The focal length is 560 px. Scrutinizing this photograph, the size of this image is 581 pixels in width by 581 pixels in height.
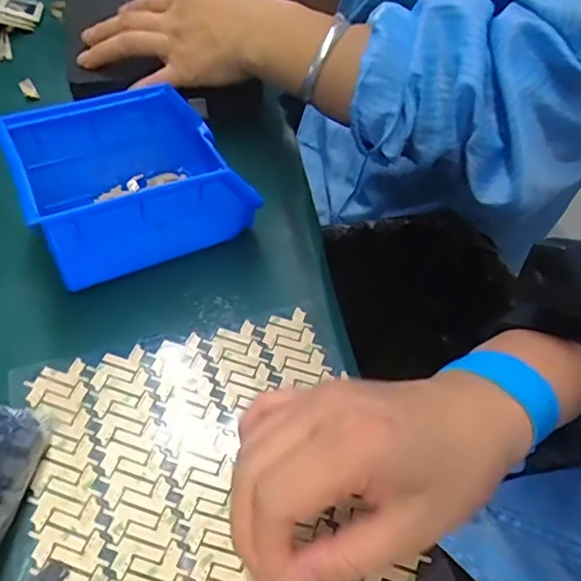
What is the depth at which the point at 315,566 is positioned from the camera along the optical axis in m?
0.201

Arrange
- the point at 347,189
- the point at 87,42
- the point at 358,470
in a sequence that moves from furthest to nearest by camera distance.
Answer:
the point at 347,189, the point at 87,42, the point at 358,470

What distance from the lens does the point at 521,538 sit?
0.372m

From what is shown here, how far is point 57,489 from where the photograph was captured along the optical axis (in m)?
0.277

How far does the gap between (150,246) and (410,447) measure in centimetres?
22.2

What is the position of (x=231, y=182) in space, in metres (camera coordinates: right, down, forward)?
(-0.036, -0.067, 0.344)

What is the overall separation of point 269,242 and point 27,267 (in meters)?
0.162

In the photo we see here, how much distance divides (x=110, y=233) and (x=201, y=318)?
0.245 ft

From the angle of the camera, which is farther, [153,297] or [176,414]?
[153,297]

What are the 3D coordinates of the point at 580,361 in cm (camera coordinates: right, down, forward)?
(13.2, 3.2, 25.3)

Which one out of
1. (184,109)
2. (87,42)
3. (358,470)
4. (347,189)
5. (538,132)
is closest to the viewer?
(358,470)

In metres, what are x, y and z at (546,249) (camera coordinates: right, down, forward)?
(0.110, -0.018, 0.238)

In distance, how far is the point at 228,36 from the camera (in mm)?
420

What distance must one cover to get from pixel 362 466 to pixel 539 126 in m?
0.256

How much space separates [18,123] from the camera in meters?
0.353

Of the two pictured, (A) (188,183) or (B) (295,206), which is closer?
(A) (188,183)

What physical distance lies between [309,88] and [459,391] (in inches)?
10.32

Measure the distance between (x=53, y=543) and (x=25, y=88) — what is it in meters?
0.407

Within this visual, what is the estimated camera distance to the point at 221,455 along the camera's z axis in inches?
11.44

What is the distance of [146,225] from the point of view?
339mm

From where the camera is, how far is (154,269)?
14.52 inches

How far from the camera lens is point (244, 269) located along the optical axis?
0.383 m

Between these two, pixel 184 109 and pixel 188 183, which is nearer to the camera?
pixel 188 183
